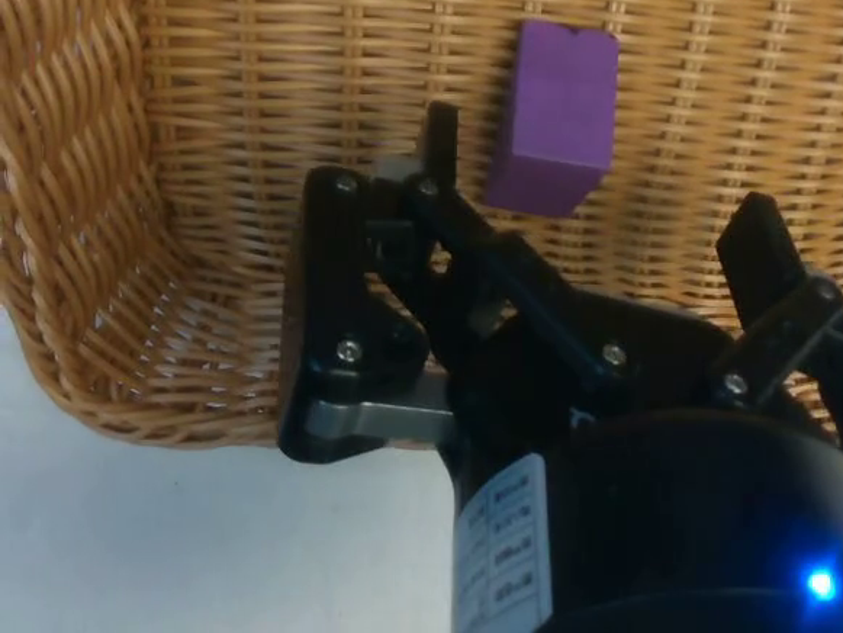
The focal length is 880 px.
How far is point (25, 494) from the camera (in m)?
0.338
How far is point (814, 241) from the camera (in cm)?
29.9
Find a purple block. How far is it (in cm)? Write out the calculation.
Position in the image: (553, 157)
Edge pixels: (540, 214), (580, 31)
Size in the image = sqrt((580 - 540)**2 + (214 - 31)**2) = 187 px
True size ~ 5.7 cm
Distance = focal length * true size / size in the image = 880 * 5.7 / 187 = 26.8 cm
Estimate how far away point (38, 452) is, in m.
0.329
